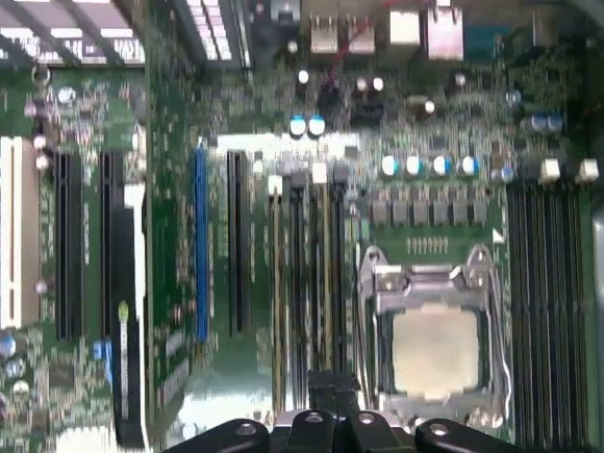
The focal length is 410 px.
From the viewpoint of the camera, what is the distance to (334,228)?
0.678ft

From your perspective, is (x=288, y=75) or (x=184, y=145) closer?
(x=184, y=145)

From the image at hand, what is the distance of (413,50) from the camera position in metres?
0.194

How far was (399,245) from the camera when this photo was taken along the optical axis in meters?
0.210

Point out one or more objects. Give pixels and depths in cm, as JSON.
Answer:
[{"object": "square CPU socket", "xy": [432, 352], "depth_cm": 20.2}]

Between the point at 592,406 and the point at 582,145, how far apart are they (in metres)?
0.138

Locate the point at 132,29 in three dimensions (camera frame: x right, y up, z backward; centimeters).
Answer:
(-6.8, 7.9, -16.6)

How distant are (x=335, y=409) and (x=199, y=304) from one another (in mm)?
95

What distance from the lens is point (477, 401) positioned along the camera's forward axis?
0.666 feet

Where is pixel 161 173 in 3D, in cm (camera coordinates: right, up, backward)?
(-4.9, 1.9, -14.6)

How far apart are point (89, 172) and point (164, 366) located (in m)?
0.112

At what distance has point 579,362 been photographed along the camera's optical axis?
210 millimetres

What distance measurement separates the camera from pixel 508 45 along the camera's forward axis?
213 millimetres

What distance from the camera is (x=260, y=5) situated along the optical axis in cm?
18.6

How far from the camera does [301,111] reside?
211mm

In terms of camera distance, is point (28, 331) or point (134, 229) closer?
point (134, 229)

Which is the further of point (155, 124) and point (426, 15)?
point (426, 15)

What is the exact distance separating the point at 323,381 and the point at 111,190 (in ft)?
0.438
